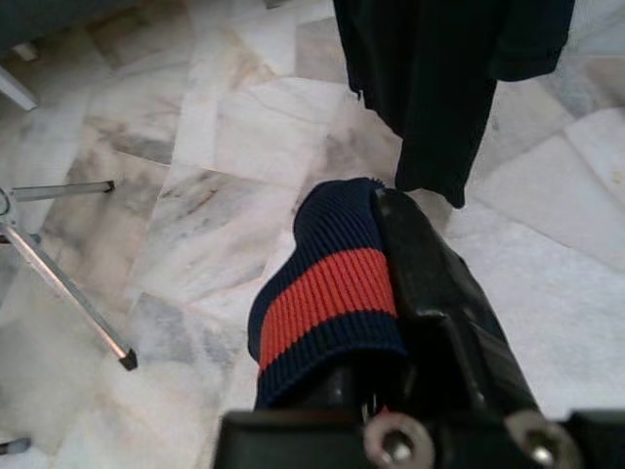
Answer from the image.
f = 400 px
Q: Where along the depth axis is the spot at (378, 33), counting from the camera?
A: 487mm
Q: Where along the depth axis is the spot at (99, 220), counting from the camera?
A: 915mm
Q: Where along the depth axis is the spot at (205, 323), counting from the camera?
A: 753mm
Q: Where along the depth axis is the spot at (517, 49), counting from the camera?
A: 335mm
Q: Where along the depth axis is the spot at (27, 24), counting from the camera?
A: 891mm
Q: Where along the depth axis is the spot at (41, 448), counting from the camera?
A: 726mm
